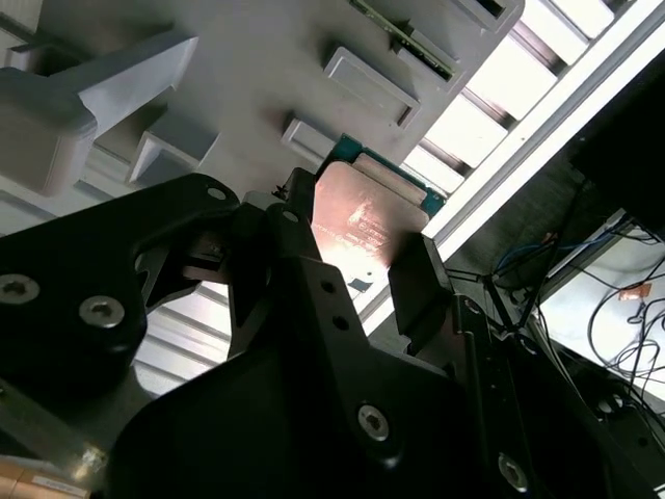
Range to point (x=490, y=20)?
(a) 439 mm (b) 200 mm (c) 135 mm (d) 296 mm
b
Compare point (x=586, y=283) with point (x=141, y=122): which one is closer to the camera?
(a) point (x=141, y=122) (b) point (x=586, y=283)
a
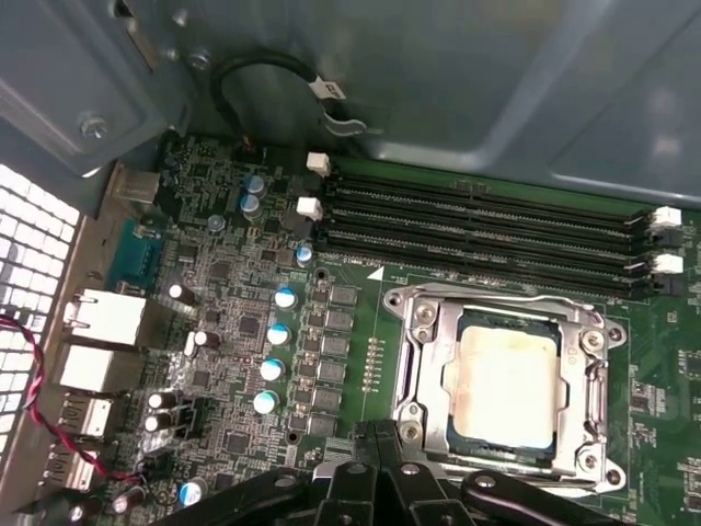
Range to point (x=486, y=279)?
(a) 24 mm (b) 48 mm (c) 94 mm (d) 185 mm
d
Compare point (x=184, y=46) with point (x=518, y=460): which one is closer to the camera?
(a) point (x=184, y=46) (b) point (x=518, y=460)
a
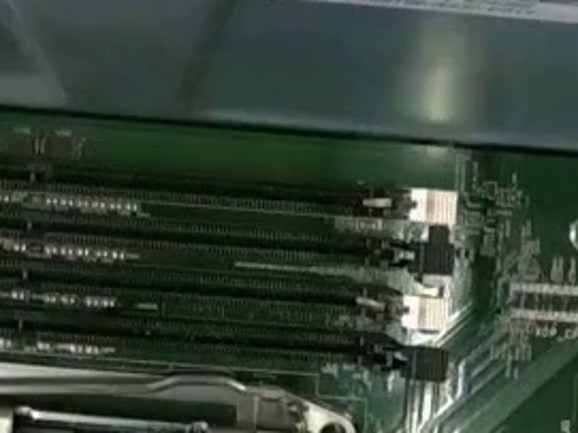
Range to point (x=557, y=11)?
(a) 41 mm (b) 158 mm (c) 310 mm (d) 80 mm
d
Compare point (x=525, y=139) with point (x=33, y=35): which one is closer to the camera?
(a) point (x=33, y=35) (b) point (x=525, y=139)
a
